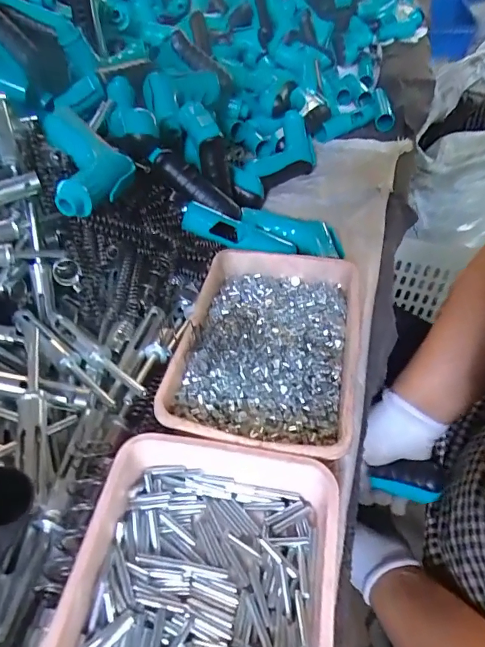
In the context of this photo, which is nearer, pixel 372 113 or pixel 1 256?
pixel 1 256

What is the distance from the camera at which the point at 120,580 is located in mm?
255

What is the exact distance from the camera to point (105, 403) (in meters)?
0.328

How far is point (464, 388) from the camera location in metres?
0.432

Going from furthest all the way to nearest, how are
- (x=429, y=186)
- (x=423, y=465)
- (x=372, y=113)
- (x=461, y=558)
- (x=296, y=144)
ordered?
1. (x=429, y=186)
2. (x=372, y=113)
3. (x=296, y=144)
4. (x=423, y=465)
5. (x=461, y=558)

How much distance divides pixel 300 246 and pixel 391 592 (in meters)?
0.338

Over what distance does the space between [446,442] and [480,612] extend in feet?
0.535

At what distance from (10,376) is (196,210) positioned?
22.1 cm

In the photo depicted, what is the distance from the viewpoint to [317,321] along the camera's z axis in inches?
15.23

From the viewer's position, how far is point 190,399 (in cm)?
33.1

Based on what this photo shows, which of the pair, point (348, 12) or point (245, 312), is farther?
point (348, 12)

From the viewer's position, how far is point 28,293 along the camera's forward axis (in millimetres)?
400

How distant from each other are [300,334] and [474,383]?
0.198m

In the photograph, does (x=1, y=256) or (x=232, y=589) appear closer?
(x=232, y=589)

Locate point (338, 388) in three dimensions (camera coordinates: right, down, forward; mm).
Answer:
(75, 50, 342)

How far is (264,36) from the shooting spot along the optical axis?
0.868m

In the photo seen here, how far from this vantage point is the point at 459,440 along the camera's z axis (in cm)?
47.6

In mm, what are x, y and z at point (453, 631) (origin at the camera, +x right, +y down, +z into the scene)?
(163, 238, 345)

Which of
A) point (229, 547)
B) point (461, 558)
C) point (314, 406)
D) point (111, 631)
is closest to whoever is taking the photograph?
point (111, 631)

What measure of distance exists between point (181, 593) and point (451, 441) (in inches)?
13.69

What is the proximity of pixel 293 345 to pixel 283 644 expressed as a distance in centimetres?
20.1

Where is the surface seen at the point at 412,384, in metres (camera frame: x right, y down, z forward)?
(0.170, 0.061, 0.440)

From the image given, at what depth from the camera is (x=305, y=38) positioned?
0.935 m
